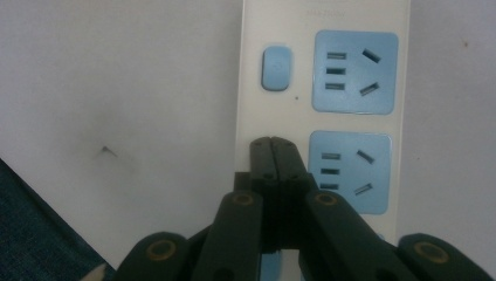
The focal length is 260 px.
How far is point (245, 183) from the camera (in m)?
0.08
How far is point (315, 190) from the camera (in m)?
0.07
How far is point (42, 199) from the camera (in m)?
0.14
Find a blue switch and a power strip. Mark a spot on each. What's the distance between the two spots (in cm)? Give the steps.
Blue switch: pixel (276, 68), depth: about 10.6 cm
Power strip: pixel (323, 61), depth: about 10.6 cm
Difference across the image: about 2.0 cm
Depth difference = 10.6 - 10.6 = 0.0 cm
Total distance = sqrt(difference across the image^2 + depth difference^2) = sqrt(2.0^2 + 0.0^2) = 2.0 cm
